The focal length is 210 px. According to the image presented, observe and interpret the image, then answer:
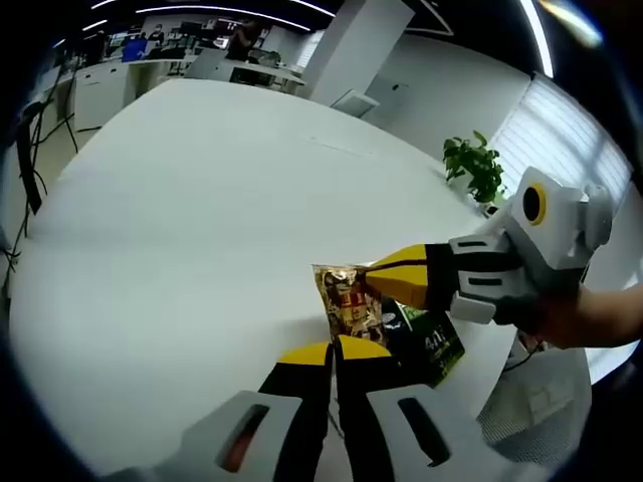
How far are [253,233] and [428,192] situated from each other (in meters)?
0.576

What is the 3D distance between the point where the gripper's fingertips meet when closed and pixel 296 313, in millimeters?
46

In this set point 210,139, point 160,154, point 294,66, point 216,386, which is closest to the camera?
point 216,386

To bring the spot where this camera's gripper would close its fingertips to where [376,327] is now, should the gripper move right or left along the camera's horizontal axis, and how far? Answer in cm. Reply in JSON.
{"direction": "right", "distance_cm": 4.0}

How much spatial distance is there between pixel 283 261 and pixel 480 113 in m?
2.879

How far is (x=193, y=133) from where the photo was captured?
28.0 centimetres

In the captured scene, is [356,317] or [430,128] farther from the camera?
[430,128]

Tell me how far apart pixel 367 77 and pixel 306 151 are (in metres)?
2.916

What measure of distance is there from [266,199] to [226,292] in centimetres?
13.1

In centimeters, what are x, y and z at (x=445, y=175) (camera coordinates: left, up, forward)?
(-74.1, 40.6, 112.8)

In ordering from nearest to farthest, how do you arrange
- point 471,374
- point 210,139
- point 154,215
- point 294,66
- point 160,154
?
1. point 154,215
2. point 471,374
3. point 160,154
4. point 210,139
5. point 294,66

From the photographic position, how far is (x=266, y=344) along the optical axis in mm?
136

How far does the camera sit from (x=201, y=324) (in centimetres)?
12.3

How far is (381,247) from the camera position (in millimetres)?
277

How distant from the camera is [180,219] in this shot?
0.170 m

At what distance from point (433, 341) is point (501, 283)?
0.404ft

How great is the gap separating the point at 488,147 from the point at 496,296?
265.6 cm

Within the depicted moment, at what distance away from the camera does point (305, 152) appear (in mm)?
388

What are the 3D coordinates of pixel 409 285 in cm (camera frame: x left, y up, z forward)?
(-5.5, -3.0, 13.0)

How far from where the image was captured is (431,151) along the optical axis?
2.362m

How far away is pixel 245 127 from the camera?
0.369 meters

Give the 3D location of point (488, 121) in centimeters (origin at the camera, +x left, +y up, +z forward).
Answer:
(-191.4, 140.9, 164.6)

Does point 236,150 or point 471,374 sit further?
point 236,150

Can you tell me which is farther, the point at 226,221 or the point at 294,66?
the point at 294,66

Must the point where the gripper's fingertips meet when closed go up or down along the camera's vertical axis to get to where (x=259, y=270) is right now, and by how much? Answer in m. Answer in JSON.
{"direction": "up", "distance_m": 0.024}

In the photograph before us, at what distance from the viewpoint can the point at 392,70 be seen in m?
2.546

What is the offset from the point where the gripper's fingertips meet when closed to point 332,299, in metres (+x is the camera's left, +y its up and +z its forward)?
(-0.006, 0.011, 0.014)
